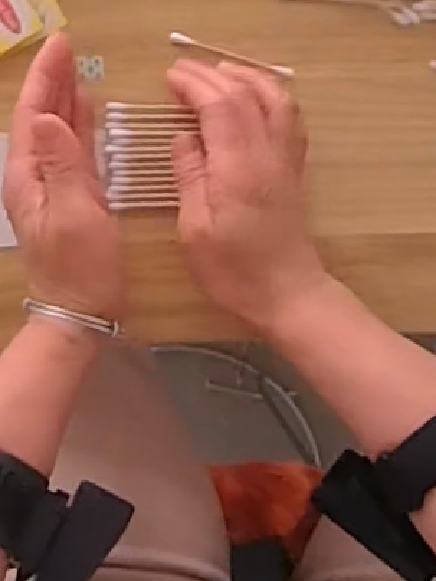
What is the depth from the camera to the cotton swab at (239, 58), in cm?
44.9
